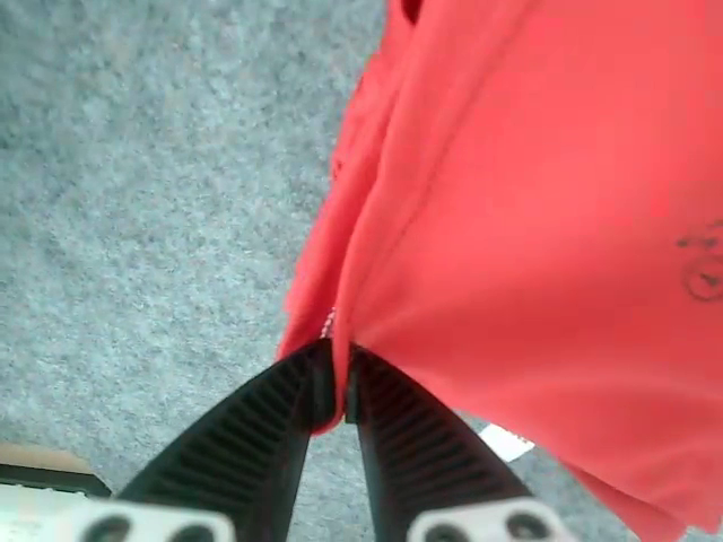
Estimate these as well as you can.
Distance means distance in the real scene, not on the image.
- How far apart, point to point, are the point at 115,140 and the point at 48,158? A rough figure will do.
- 1 inch.
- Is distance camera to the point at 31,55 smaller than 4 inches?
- No.
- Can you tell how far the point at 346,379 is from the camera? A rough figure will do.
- 5 inches.
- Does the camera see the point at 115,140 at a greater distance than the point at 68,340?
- No.
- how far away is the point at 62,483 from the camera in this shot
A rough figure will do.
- 9 inches.
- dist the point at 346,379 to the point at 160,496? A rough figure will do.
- 2 inches.
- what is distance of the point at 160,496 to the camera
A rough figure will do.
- 3 inches.
